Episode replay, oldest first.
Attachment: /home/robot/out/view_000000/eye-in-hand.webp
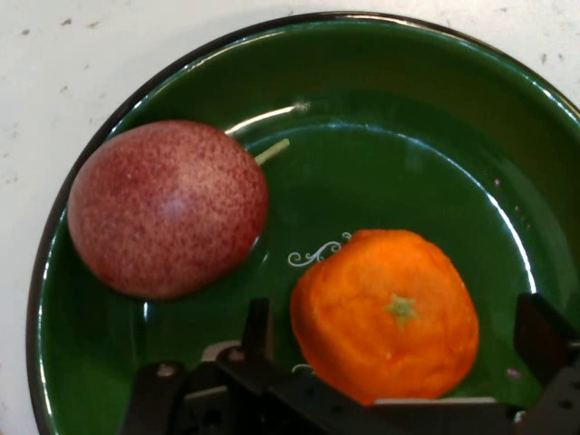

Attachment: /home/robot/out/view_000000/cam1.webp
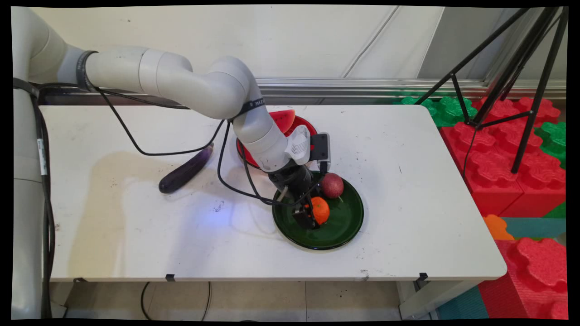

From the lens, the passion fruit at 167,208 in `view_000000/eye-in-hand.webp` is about 0.17 metres away.
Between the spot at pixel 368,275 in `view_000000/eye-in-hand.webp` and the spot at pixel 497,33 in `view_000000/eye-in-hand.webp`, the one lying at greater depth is the spot at pixel 497,33 in `view_000000/eye-in-hand.webp`.
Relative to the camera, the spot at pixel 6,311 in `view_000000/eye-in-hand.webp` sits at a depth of 0.22 metres.
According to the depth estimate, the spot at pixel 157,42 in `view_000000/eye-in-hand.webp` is 0.24 metres from the camera.
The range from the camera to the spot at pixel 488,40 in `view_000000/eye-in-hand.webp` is 0.25 metres.
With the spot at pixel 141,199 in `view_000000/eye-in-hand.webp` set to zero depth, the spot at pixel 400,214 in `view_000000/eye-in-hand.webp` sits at 0.06 metres.
